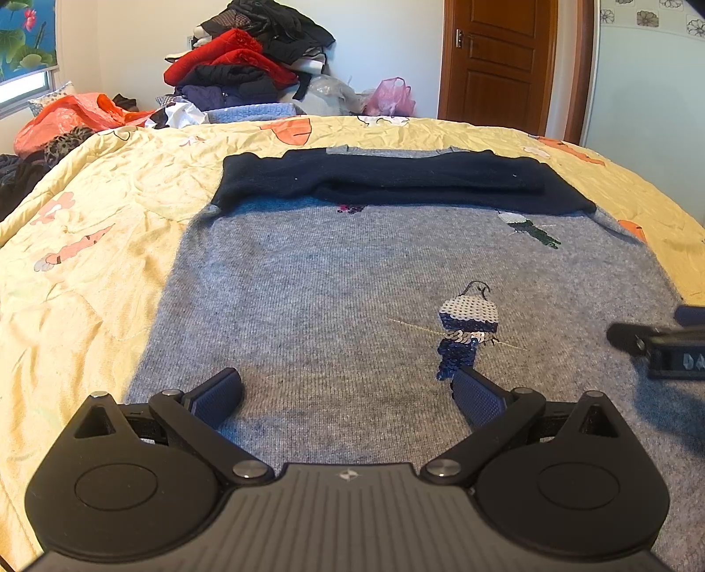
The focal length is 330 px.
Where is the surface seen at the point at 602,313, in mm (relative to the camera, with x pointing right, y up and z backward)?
(172, -14, -175)

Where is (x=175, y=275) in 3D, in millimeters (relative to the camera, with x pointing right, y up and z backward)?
(-114, 12, -197)

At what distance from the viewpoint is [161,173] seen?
1.216 feet

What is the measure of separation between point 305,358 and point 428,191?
8.38 inches

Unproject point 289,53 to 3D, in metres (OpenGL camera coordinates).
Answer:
(-0.314, 1.286, -1.403)

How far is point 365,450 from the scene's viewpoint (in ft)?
0.39

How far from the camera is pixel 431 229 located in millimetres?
250

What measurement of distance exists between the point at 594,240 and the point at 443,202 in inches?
6.28

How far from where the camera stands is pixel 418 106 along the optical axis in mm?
2029

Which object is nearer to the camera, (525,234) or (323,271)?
(323,271)

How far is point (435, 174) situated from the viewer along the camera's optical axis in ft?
1.03

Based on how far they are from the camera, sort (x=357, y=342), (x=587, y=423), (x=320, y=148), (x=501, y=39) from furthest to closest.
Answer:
(x=501, y=39), (x=320, y=148), (x=357, y=342), (x=587, y=423)

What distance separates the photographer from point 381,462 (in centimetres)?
11.5

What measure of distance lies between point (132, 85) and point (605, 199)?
292.9 centimetres

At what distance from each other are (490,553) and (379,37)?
2.44 meters

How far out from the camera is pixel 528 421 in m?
0.07

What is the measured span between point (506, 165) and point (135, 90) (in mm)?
2785

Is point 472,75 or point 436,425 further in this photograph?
point 472,75

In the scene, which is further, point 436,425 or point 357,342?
point 357,342

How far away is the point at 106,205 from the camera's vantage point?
1.033ft

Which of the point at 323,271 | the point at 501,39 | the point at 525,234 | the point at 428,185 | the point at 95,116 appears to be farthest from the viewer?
the point at 501,39

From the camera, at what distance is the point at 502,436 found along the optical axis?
0.07 m

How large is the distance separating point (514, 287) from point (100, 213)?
42.0 cm
